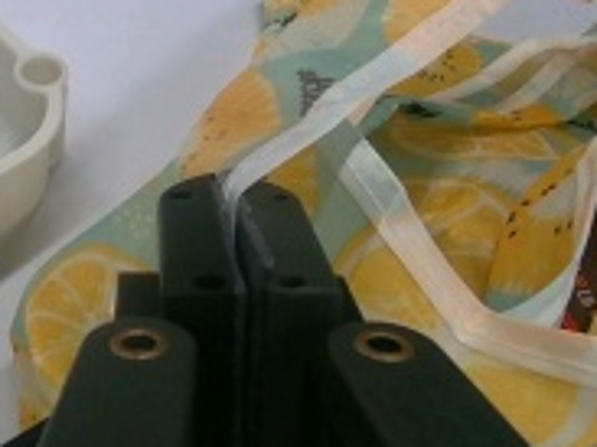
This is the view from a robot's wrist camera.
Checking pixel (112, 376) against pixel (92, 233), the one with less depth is pixel (112, 376).
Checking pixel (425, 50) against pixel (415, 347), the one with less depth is pixel (415, 347).
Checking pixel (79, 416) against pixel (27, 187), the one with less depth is pixel (79, 416).
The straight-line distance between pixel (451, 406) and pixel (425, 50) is 4.8 inches.
